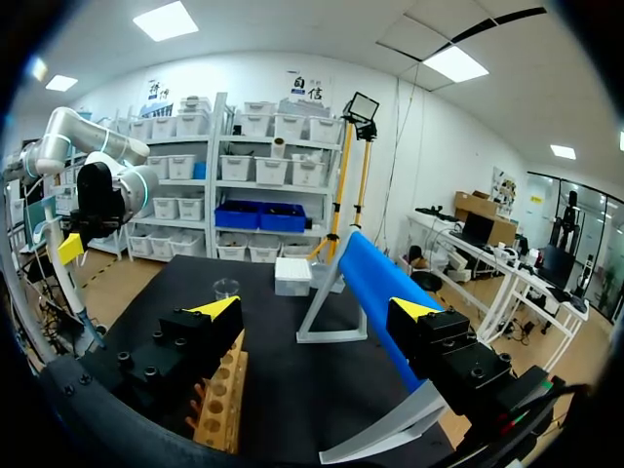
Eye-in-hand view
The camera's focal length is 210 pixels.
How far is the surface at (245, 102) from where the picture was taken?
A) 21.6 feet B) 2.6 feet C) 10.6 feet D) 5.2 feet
D
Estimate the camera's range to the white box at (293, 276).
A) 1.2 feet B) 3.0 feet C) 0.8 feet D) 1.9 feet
D
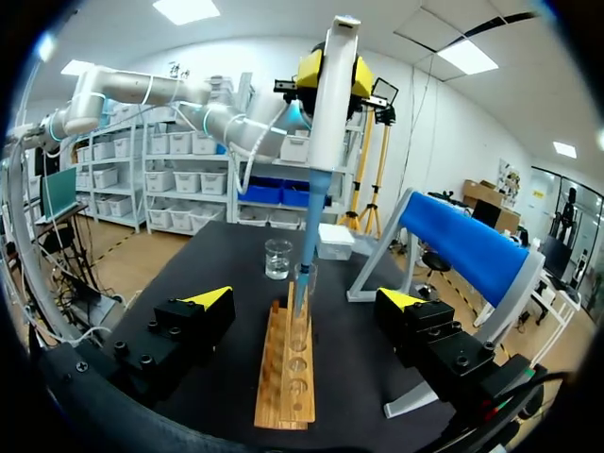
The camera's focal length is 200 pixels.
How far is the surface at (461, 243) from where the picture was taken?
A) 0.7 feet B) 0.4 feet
A
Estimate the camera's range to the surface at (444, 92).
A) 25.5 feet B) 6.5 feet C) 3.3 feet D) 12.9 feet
B
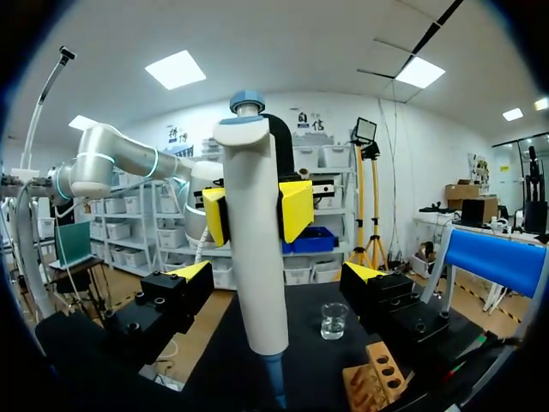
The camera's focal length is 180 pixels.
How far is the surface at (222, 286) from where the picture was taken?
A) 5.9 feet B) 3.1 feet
A
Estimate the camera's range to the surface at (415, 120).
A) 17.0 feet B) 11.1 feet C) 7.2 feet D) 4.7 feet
C
